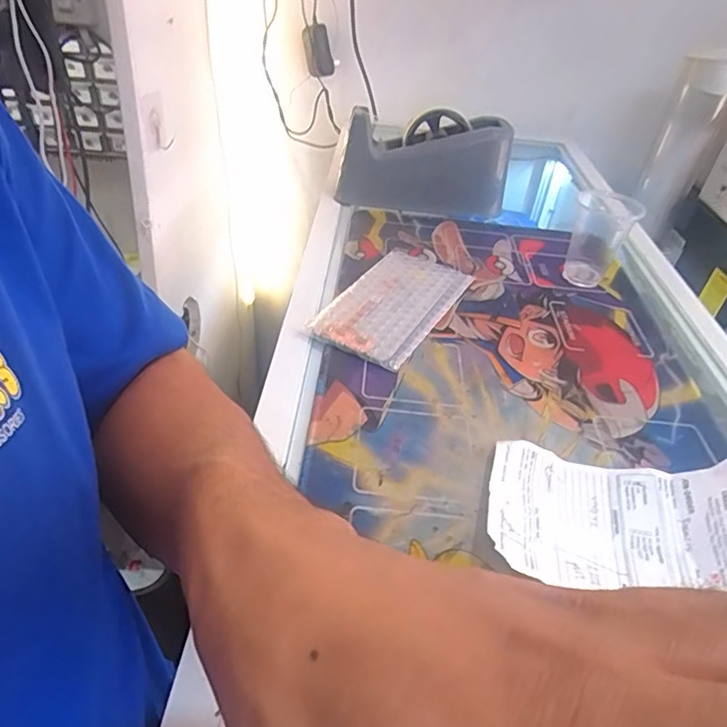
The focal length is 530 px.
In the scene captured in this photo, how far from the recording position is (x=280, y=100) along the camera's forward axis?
0.90 meters

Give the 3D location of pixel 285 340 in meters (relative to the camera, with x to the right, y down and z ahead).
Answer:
(-0.064, -0.019, 0.437)

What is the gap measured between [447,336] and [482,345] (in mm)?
30

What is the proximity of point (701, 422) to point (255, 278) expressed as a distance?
2.923 feet

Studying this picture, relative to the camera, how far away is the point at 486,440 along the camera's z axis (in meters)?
0.36

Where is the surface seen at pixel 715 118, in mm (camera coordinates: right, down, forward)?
(495, -344, 742)

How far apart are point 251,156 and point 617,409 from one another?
79.1 cm

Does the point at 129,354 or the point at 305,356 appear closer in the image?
the point at 129,354

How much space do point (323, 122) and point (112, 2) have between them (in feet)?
1.49

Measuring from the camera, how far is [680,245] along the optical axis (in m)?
0.86

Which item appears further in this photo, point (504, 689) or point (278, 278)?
point (278, 278)

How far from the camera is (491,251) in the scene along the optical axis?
0.57 m

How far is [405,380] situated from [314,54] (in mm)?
714

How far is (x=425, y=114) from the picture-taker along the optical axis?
0.59m

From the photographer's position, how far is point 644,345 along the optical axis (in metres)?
0.46

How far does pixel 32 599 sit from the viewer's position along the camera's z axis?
165mm

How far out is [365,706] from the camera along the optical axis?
3.87 inches

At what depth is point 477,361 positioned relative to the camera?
0.42m

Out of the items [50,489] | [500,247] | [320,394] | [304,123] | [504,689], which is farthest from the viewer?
[304,123]

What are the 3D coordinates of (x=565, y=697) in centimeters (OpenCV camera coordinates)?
(3.3, 5.5, 8.7)

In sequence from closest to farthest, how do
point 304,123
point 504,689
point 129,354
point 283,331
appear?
1. point 504,689
2. point 129,354
3. point 283,331
4. point 304,123

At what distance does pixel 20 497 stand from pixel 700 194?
0.98 metres

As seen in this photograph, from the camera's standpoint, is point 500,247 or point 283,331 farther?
point 500,247
